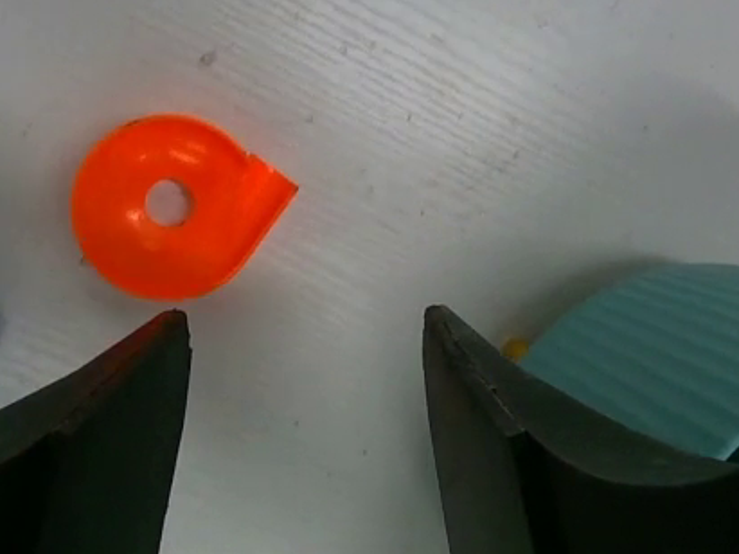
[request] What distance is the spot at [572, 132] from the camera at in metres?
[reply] I'd say 0.222 m.
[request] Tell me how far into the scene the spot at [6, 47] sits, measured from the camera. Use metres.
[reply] The spot at [6, 47] sits about 0.172 m away.
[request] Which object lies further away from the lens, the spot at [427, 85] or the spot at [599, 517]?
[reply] It's the spot at [427, 85].
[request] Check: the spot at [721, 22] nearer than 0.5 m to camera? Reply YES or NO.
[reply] YES
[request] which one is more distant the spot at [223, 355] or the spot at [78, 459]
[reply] The more distant is the spot at [223, 355].
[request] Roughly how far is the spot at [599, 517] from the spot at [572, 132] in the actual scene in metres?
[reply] Somewhere around 0.186 m.
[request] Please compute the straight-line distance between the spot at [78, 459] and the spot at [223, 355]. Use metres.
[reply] I get 0.126 m.
